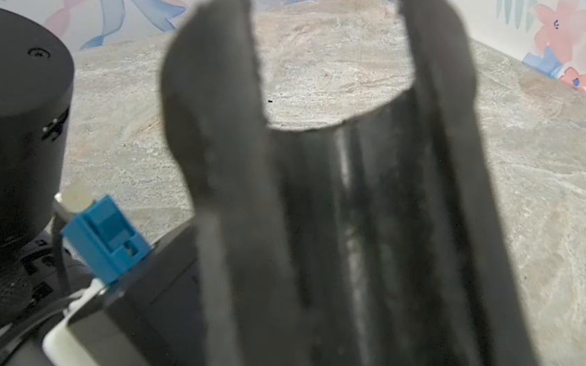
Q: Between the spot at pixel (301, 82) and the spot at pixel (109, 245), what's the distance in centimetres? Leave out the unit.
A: 40.8
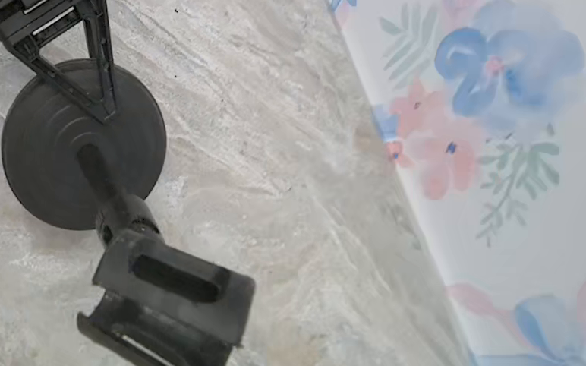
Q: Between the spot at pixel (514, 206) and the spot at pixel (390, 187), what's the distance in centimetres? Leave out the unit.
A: 12.6
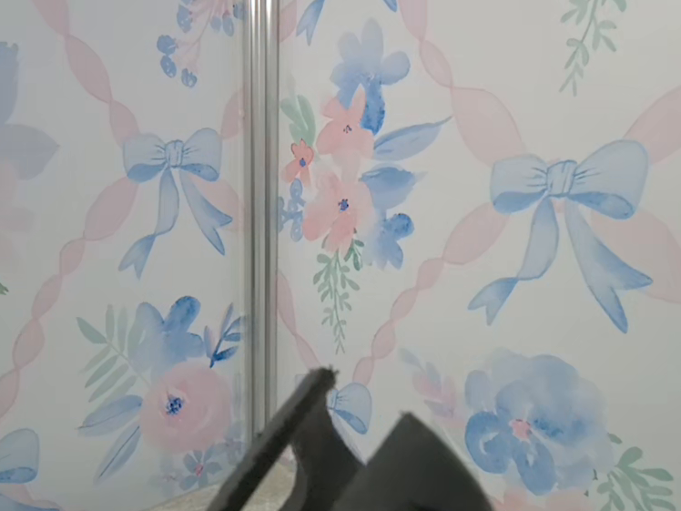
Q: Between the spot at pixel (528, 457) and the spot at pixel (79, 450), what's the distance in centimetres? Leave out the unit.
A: 50.5
